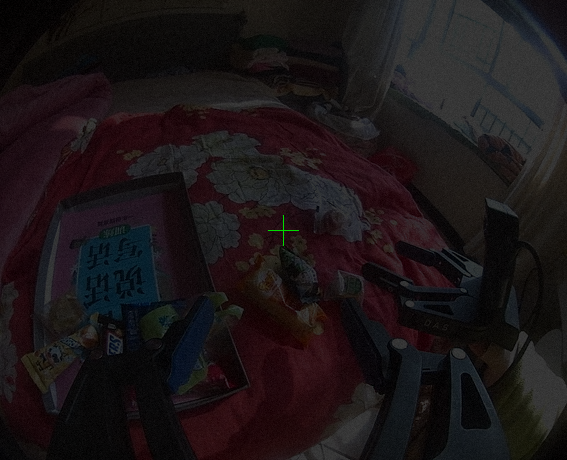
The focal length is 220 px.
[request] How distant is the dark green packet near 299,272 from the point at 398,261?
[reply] 17.7 centimeters
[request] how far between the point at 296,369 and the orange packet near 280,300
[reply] 7.2 centimeters
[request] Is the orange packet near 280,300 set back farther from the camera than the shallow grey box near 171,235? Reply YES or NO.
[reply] NO
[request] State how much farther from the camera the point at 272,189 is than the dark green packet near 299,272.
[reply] 12.3 centimeters
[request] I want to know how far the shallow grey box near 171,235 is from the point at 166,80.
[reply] 136.2 centimeters
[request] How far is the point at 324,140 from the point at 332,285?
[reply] 44.7 centimeters
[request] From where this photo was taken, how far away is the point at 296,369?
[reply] 19.1 centimeters
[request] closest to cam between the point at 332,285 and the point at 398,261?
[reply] the point at 332,285
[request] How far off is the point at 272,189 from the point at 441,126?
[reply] 155.2 centimeters
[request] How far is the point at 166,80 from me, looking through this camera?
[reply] 96.3 centimeters
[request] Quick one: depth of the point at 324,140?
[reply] 54.6 centimeters
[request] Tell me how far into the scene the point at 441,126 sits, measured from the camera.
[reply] 107.0 centimeters
